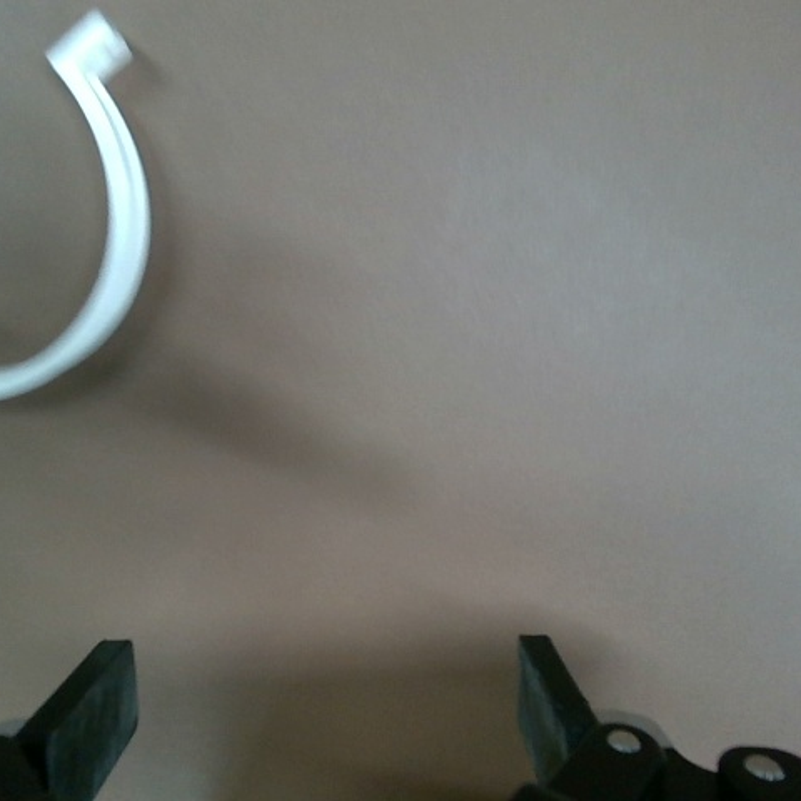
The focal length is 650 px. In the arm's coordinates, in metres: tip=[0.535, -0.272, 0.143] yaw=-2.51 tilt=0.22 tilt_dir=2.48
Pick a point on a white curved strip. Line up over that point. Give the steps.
White curved strip: at (89, 54)
Where the gripper would land: (329, 450)
Offset right in the picture ≈ -0.083 m
Offset up in the picture ≈ 0.164 m
Picture right, in the arm's axes = (cos(yaw), sin(yaw)) = (cos(-2.51), sin(-2.51)) = (-0.807, -0.590)
Picture up, in the arm's axes = (-sin(yaw), cos(yaw)) = (0.590, -0.807)
Move = offset right × picture right + offset up × picture up = -0.083 × (-0.807, -0.590) + 0.164 × (0.590, -0.807) = (0.164, -0.083) m
New position = tip + move = (0.535, -0.272) + (0.164, -0.083) = (0.699, -0.355) m
Distance to move = √(0.164² + (-0.083)²) = 0.184 m
Already lined up (within 0.02 m)? 0.184 ≥ 0.02, so no
